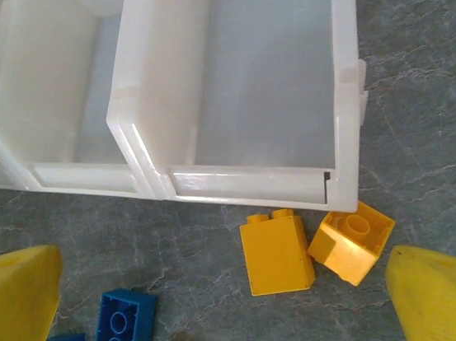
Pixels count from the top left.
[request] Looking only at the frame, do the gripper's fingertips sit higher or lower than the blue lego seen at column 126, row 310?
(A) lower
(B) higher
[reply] B
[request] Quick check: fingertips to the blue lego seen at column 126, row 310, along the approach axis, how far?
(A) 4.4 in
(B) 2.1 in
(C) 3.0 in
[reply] C
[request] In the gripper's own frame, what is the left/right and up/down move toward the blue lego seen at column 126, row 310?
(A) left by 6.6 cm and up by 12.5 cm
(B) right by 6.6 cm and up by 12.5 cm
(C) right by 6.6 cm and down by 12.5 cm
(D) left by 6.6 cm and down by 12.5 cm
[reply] D
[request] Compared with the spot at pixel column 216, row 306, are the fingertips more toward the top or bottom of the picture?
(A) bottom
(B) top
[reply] B
